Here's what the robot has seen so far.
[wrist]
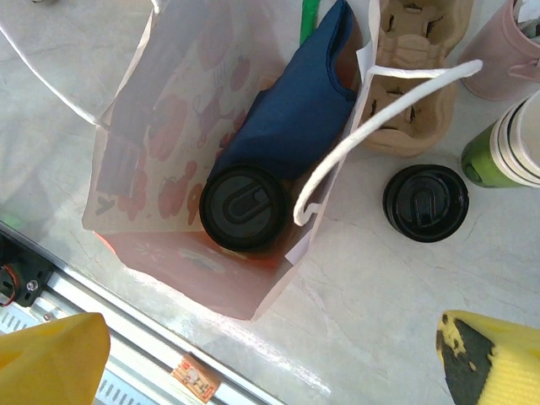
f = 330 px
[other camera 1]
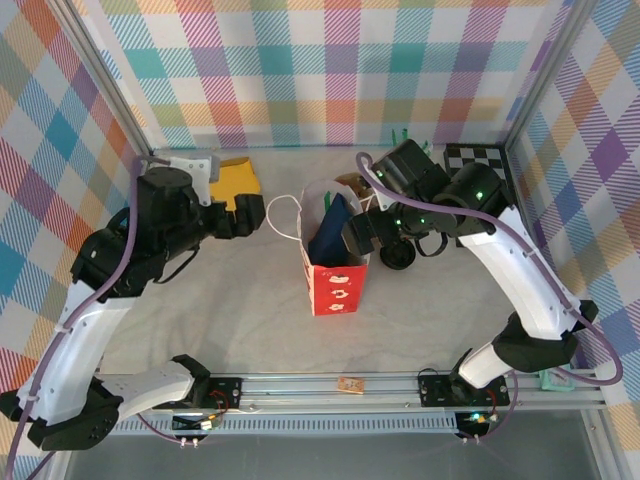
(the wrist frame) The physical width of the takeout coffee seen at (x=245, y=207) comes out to 8.6 cm.
